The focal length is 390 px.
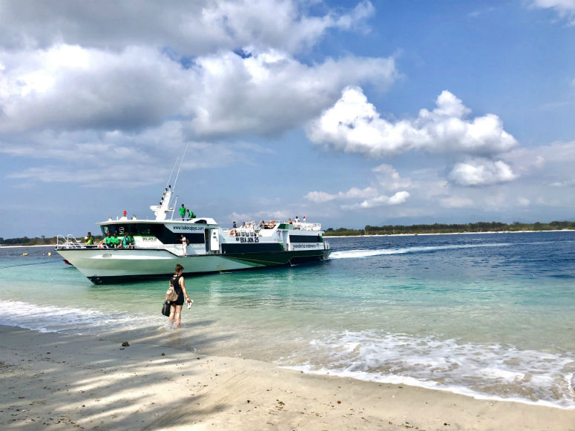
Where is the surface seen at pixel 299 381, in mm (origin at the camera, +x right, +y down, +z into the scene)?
(205, 2873, 6695)

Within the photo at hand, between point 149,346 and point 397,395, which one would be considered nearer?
point 397,395

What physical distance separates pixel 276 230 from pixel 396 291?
17505 millimetres

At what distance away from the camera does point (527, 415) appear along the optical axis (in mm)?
5426

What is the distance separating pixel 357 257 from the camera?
5038cm

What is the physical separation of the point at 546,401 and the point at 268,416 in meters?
4.32

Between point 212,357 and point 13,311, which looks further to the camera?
point 13,311

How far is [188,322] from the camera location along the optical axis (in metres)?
12.3

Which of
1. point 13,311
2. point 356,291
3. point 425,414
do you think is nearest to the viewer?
point 425,414

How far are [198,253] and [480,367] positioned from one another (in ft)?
74.7

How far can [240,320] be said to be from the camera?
12586mm

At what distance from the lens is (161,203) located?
2806 cm

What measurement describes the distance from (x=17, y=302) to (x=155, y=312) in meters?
8.67

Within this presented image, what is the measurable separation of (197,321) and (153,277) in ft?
47.9

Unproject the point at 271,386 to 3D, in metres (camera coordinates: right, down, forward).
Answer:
(-0.26, 2.81, 6.34)

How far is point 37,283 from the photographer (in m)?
26.9

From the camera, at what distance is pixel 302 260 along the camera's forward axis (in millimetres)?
39469

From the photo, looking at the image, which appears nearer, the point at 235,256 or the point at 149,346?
the point at 149,346

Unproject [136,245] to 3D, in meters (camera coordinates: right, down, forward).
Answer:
(-9.88, 1.95, 25.41)

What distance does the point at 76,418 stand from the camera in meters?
4.93

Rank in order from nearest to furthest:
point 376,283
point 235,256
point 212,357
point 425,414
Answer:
1. point 425,414
2. point 212,357
3. point 376,283
4. point 235,256

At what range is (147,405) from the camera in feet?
17.6

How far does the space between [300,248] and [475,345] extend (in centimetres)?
2963
